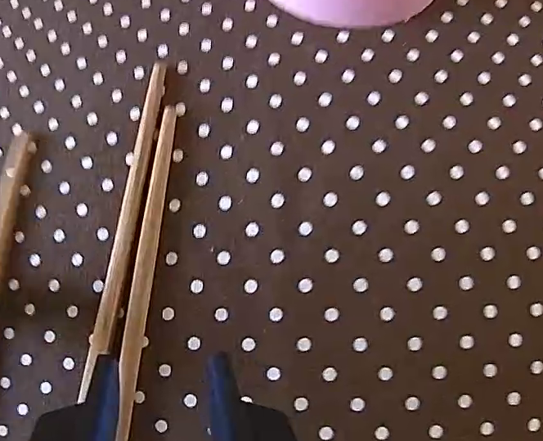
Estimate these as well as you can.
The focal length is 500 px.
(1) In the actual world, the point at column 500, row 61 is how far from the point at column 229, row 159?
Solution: 10.5 cm
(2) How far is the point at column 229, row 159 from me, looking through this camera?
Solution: 16.2 cm
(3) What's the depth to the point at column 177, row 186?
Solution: 16.1 cm
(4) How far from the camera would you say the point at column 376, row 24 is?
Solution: 17.0 cm
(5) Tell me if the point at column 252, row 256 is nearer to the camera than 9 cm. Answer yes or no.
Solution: No
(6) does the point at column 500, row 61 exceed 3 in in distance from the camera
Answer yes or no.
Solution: Yes
